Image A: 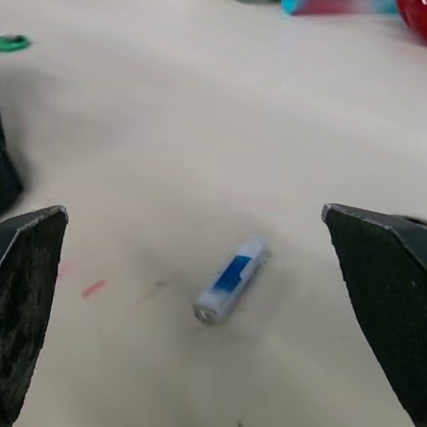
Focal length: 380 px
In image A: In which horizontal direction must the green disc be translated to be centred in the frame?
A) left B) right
B
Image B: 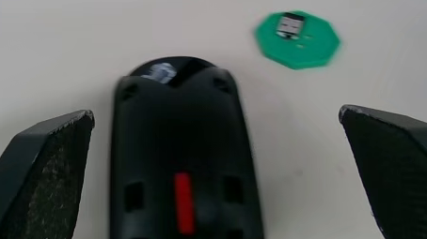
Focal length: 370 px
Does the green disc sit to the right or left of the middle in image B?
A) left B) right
B
